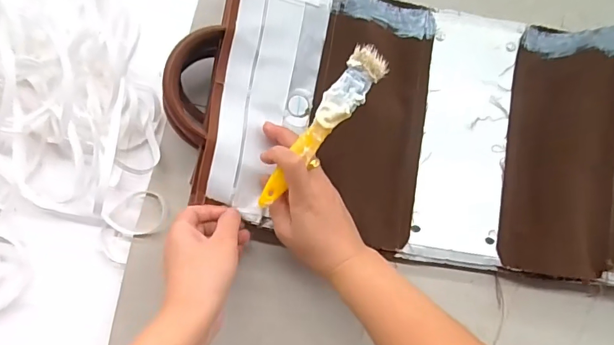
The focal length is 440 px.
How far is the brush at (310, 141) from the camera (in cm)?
36.6
